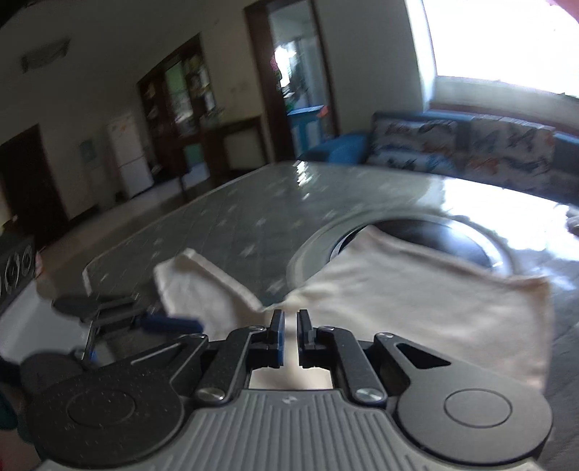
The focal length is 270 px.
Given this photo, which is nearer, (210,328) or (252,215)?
(210,328)

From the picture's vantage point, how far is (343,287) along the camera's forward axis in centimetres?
30.5

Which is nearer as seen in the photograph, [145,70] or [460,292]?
[460,292]

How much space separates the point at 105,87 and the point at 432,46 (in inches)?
191.43

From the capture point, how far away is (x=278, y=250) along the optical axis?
1.328 ft

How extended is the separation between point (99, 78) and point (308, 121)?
3.752 metres

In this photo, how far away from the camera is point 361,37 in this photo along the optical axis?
157.0 cm

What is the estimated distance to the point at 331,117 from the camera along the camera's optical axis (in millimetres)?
2172

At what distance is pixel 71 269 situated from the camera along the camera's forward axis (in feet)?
7.312

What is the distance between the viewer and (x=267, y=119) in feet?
8.542

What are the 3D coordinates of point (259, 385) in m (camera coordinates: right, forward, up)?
(-0.026, 0.208, -0.113)

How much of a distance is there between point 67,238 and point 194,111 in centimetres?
285.7

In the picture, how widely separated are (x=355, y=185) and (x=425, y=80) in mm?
1812

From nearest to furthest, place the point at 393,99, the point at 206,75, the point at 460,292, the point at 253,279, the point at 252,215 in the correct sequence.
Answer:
1. the point at 460,292
2. the point at 253,279
3. the point at 252,215
4. the point at 393,99
5. the point at 206,75

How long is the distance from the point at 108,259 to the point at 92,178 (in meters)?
4.440

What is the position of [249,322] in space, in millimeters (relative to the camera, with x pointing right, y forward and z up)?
(-42, 274, -73)

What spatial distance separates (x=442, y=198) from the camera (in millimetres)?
468

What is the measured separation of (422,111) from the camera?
65.12 inches

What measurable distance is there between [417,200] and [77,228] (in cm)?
497.0

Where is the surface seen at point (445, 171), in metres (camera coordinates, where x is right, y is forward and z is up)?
(0.982, 1.438, 0.509)

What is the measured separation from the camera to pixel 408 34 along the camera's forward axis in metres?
1.352

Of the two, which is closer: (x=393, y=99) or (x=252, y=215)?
(x=252, y=215)

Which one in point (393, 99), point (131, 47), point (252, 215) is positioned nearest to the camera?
point (252, 215)
